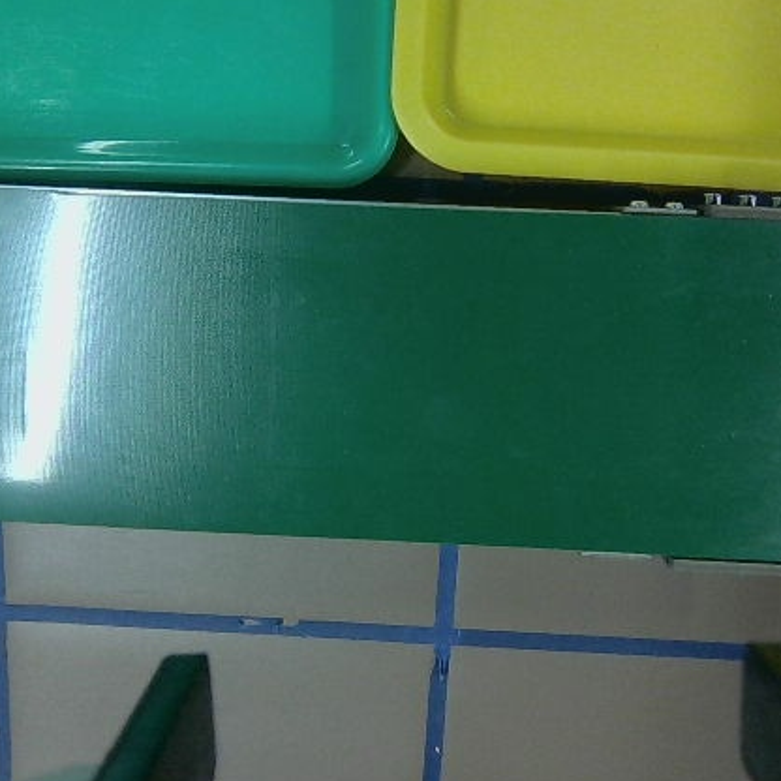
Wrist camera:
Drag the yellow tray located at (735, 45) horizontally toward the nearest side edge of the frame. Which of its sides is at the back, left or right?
Left.
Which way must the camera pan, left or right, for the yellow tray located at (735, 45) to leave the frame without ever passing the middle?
Left.
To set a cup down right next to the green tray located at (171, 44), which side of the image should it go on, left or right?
Left.
